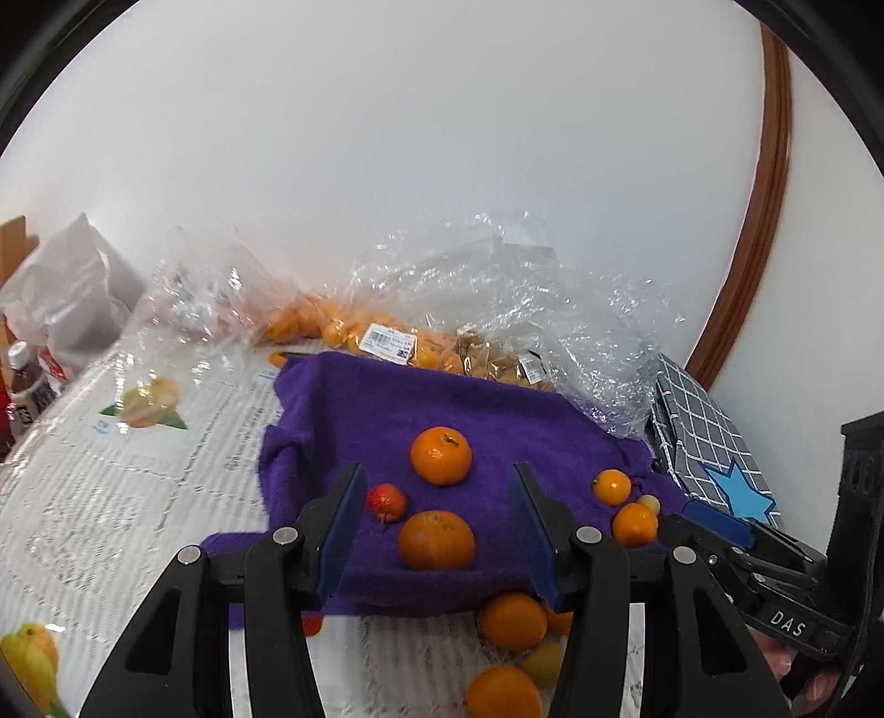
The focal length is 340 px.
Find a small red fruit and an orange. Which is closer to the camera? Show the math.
Small red fruit: pixel (385, 502), depth ~ 18.9 cm
Orange: pixel (440, 452), depth ~ 22.4 cm
Compare the depths: 18.9 < 22.4
Answer: small red fruit
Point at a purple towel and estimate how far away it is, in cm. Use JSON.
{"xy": [348, 407], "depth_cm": 27.7}
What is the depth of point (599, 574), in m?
0.06
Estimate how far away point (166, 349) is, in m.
0.23
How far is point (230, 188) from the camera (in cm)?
33.7
